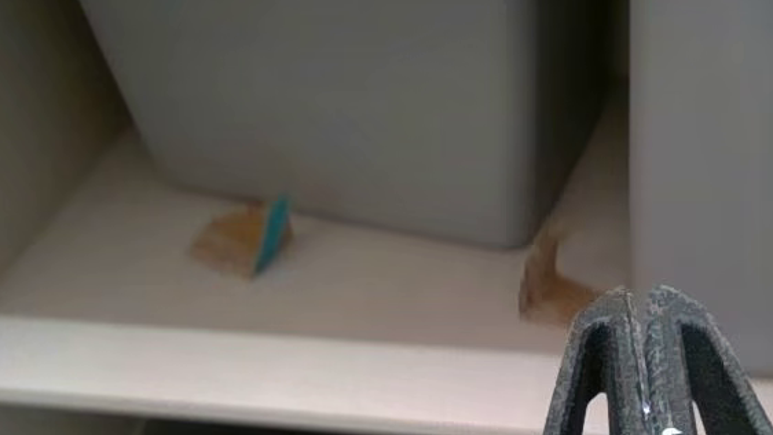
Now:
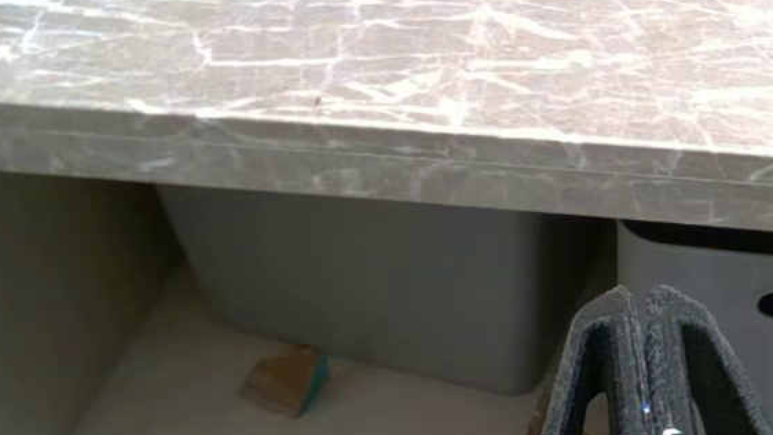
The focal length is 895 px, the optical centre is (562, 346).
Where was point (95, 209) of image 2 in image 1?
[11, 34]
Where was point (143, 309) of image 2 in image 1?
[78, 169]
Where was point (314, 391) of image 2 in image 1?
[270, 251]
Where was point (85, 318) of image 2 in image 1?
[1, 162]
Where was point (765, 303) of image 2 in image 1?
out of view
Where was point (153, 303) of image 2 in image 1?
[90, 166]
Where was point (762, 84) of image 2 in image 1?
out of view
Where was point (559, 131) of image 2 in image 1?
out of view
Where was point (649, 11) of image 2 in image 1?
out of view
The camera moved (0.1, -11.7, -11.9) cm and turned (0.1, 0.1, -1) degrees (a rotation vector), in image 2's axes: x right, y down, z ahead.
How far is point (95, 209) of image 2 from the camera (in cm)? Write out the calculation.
In image 1: (11, 34)
Lens distortion: small
With the camera's turn undone = (11, 34) rotated by (-0.1, -0.1, 1) degrees = (15, 26)
Shift in y = 26 - 209 = -183 px
Pixels from centre = 26 - 346 = -320 px
Depth = (focal length * move down - pixels from centre * move ahead) / shift = (895 * (-11.7) - (-320) * (-11.9)) / (-183) = (-10471.5 - 3808) / (-183) = -14279.5 / (-183) = 78.0 cm
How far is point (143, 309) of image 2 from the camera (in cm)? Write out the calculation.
In image 1: (78, 169)
Lens distortion: small
With the camera's turn undone = (78, 169) rotated by (-0.1, -0.1, 1) degrees = (79, 162)
Shift in y = 162 - 309 = -147 px
Pixels from centre = 162 - 346 = -184 px
Depth = (focal length * move down - pixels from centre * move ahead) / shift = (895 * (-11.7) - (-184) * (-11.9)) / (-147) = (-10471.5 - 2189.6) / (-147) = -12661.1 / (-147) = 86.1 cm
